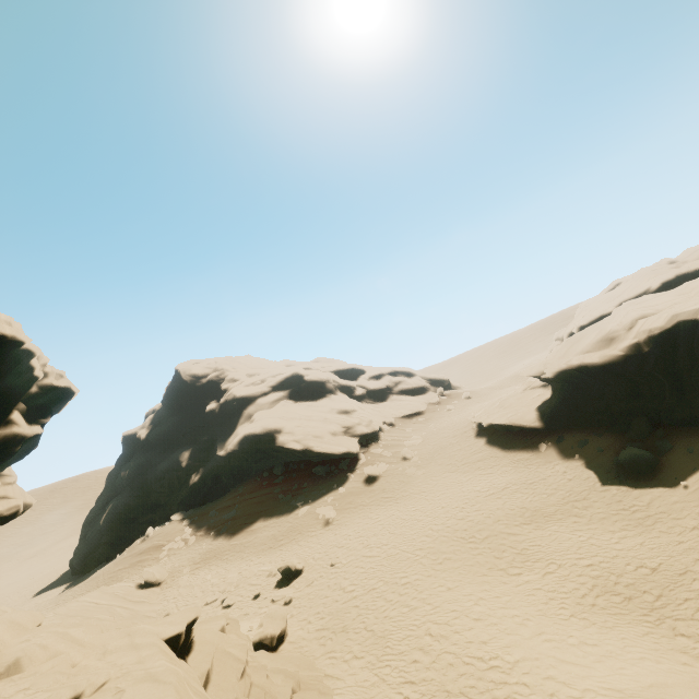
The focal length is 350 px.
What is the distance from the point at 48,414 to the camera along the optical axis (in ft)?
43.8

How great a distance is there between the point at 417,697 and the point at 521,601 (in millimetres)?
5464

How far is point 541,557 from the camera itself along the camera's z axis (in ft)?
50.5

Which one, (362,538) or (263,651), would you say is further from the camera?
(362,538)

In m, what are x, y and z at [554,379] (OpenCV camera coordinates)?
(14.67, 2.15, 25.03)

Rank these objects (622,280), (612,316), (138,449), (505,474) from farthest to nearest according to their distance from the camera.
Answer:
1. (138,449)
2. (622,280)
3. (612,316)
4. (505,474)

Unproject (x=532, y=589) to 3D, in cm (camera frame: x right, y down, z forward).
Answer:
(720, 943, 1375)

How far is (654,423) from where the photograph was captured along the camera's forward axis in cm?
1986

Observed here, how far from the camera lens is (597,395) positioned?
74.8 feet

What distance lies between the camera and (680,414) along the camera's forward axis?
1794 centimetres

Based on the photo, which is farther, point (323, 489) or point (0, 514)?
point (323, 489)

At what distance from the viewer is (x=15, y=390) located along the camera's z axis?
1116 centimetres

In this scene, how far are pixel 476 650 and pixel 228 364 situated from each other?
4916 cm

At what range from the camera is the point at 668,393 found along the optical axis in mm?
19125

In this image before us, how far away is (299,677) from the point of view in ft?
38.1

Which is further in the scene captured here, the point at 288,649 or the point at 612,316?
the point at 612,316

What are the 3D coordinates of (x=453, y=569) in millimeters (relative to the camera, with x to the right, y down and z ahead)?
(4766, 10055, 15969)

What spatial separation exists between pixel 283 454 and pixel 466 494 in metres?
19.4

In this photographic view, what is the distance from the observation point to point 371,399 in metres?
47.6

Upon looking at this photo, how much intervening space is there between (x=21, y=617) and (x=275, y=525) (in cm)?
1969

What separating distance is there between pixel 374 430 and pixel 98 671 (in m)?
31.2

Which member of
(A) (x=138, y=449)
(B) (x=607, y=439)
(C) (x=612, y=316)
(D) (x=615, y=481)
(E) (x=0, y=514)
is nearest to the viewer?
(E) (x=0, y=514)

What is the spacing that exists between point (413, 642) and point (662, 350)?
757 inches
